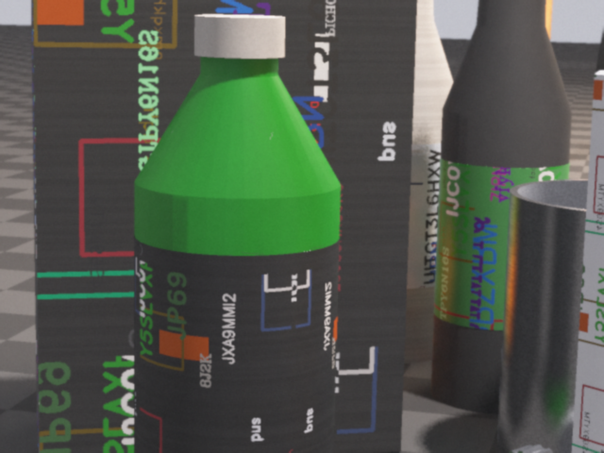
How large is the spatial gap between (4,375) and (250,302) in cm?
27.7

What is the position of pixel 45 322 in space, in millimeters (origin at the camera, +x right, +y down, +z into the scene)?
(-100, 38, 526)

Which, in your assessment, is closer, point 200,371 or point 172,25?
point 200,371

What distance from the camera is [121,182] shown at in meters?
0.522

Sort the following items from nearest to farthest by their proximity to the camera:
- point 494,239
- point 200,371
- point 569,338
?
point 200,371 → point 569,338 → point 494,239

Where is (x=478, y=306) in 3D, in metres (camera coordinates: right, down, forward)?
(0.081, 0.037, 0.615)

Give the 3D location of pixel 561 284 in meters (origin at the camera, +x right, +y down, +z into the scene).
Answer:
(0.097, 0.022, 0.505)

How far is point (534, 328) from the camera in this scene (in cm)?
51.7

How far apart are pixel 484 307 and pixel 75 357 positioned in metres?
0.193

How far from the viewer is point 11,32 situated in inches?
185.18

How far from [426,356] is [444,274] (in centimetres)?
9.0

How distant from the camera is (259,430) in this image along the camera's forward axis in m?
0.436

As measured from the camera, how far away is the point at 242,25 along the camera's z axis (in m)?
0.431

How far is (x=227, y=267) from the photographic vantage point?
1.394 feet

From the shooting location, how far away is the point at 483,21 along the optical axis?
612 millimetres

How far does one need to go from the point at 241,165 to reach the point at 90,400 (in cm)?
15.6

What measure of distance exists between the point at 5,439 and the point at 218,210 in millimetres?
206

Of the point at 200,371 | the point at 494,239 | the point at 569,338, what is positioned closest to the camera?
the point at 200,371

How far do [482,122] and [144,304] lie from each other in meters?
0.219

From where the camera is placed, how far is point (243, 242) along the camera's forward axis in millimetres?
424

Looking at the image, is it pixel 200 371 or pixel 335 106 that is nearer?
pixel 200 371

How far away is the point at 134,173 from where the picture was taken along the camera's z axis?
523mm
